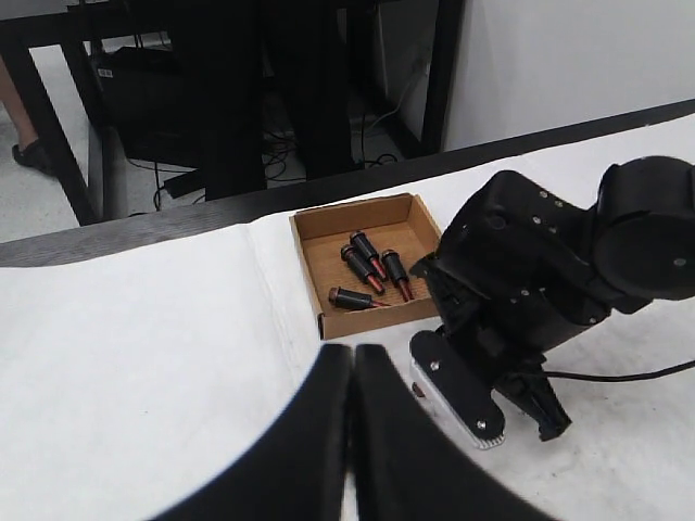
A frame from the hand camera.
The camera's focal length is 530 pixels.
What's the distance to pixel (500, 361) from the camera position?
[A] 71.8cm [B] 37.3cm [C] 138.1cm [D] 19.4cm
[B]
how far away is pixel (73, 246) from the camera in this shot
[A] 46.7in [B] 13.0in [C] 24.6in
[C]
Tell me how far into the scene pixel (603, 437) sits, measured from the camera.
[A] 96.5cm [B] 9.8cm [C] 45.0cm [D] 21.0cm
[C]
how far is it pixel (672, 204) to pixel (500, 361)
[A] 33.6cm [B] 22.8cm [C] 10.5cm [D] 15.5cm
[D]
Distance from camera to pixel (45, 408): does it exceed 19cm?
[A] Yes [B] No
[A]
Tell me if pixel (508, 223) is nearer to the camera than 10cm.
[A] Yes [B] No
[B]
